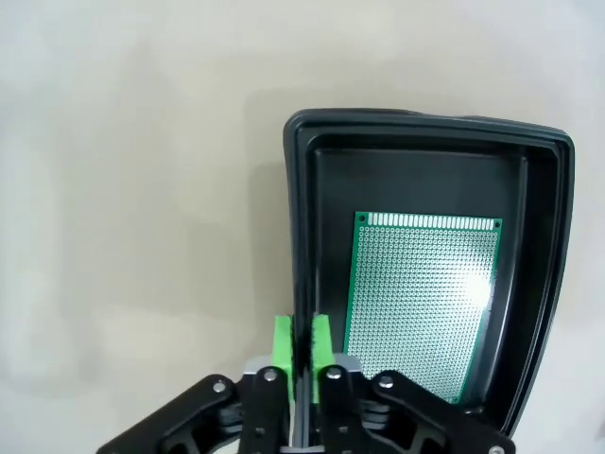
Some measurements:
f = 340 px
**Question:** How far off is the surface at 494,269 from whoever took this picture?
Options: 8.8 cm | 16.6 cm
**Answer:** 16.6 cm

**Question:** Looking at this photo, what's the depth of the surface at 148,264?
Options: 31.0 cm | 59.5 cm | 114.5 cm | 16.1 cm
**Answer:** 16.1 cm

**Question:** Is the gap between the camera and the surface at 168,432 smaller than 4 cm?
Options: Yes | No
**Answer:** No

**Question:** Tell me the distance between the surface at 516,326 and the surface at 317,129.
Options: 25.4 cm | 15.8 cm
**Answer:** 15.8 cm

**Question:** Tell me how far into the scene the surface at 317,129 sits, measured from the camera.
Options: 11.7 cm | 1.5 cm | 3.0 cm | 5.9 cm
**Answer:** 11.7 cm

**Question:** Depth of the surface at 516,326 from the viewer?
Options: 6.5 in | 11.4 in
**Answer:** 6.5 in

